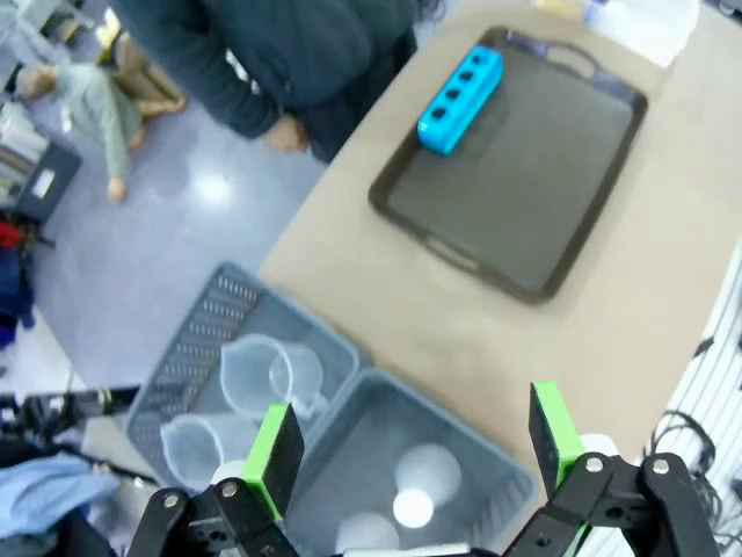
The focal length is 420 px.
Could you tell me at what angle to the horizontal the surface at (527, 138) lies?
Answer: 0°
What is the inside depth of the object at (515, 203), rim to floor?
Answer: 2cm
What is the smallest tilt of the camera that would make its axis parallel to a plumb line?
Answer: 18°
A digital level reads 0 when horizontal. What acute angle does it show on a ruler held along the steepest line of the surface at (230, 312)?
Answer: 89°
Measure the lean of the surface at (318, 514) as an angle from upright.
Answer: 90°
